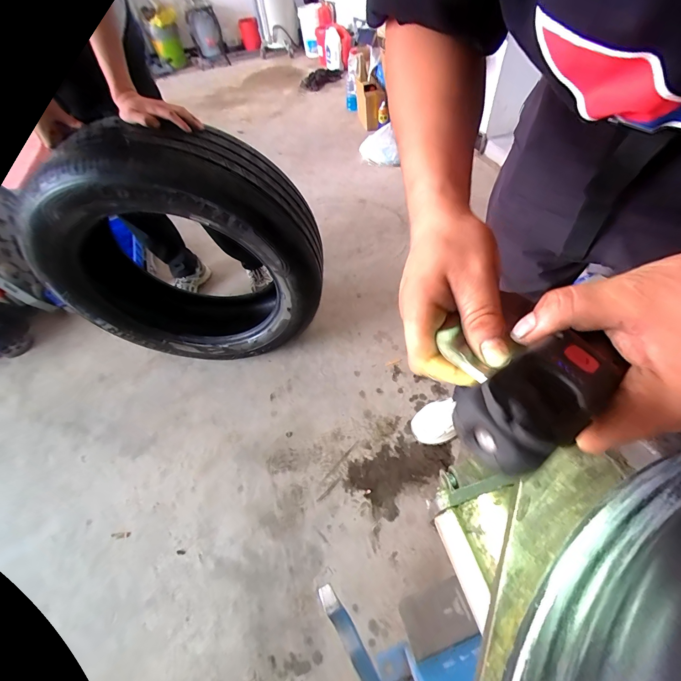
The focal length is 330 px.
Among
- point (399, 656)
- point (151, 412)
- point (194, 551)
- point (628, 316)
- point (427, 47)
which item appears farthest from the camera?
point (151, 412)

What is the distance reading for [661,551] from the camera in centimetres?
14.2

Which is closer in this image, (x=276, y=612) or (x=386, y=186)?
(x=276, y=612)

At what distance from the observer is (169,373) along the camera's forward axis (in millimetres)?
1152

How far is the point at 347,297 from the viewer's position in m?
1.342

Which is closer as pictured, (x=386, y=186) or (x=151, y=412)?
(x=151, y=412)

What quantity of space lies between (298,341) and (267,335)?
0.172m

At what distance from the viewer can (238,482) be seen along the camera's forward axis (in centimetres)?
94.6

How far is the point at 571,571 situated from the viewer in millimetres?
161

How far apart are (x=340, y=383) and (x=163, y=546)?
2.115 feet

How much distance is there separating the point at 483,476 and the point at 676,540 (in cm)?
15.8

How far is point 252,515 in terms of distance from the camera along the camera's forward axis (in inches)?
34.56

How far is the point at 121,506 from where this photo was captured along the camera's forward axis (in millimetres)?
923

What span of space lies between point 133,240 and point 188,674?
1.330 m

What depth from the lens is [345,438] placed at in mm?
977

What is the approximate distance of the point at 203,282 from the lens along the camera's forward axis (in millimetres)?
1412

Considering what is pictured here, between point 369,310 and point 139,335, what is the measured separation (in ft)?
2.544

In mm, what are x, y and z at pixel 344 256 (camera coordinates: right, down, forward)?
(19, -376, 1462)

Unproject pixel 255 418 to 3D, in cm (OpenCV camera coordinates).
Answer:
(-26.1, 24.0, 102.6)

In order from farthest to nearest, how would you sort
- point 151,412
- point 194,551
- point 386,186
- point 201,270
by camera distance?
1. point 386,186
2. point 201,270
3. point 151,412
4. point 194,551

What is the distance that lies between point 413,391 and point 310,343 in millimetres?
403

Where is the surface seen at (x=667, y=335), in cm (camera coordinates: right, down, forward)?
(15.3, -0.2, 15.0)

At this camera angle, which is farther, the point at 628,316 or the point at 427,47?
the point at 427,47
